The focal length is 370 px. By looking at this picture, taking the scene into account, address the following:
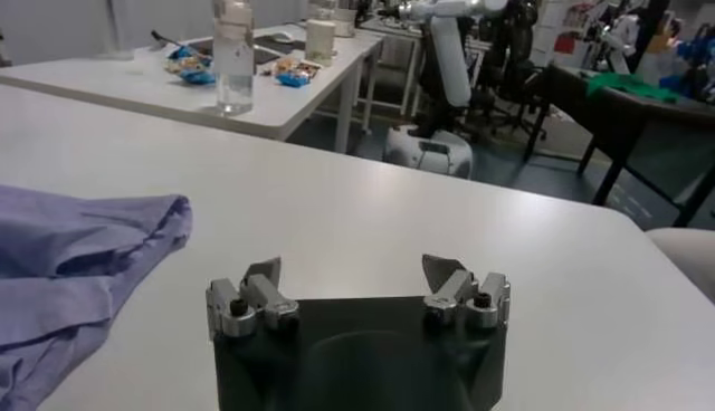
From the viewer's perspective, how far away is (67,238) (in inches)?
12.76

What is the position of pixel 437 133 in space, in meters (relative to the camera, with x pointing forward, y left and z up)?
(2.391, -0.489, 0.491)

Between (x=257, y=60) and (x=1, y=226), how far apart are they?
36.08 inches

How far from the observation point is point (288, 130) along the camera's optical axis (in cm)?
73.4

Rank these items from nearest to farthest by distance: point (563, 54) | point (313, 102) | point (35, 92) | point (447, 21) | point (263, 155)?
point (263, 155), point (35, 92), point (313, 102), point (447, 21), point (563, 54)

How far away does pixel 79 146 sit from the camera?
50.6cm

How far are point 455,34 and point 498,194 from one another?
1681 mm

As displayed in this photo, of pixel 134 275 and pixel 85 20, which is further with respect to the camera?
pixel 85 20

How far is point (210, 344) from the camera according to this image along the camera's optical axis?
0.906ft

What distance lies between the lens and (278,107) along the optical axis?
77.8cm

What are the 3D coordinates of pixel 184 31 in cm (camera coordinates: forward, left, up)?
(234.1, 112.7, 113.3)

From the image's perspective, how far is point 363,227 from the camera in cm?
44.0

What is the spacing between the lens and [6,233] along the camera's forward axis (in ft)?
1.026

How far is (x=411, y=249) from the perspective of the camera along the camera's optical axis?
41.6cm

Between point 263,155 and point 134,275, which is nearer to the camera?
point 134,275

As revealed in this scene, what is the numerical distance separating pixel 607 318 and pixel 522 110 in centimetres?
356.3

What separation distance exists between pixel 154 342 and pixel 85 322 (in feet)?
0.179

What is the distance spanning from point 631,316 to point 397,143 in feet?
6.491

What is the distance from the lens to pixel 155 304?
0.301m

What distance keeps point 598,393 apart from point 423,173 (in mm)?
376

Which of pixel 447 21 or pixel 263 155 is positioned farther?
pixel 447 21

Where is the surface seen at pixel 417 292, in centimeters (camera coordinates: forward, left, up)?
(35.8, -5.4, -8.0)

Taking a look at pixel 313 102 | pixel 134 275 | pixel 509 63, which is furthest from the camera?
pixel 509 63
